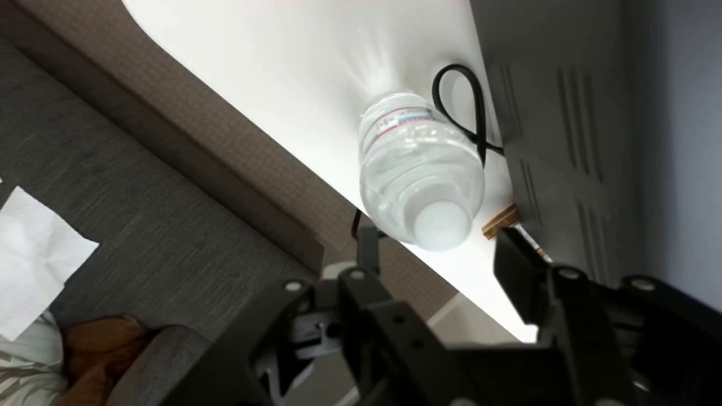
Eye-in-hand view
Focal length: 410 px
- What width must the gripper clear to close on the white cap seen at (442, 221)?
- The estimated width of the white cap seen at (442, 221) is 3 centimetres.
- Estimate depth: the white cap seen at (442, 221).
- The estimated depth of the white cap seen at (442, 221) from the camera is 19 centimetres.
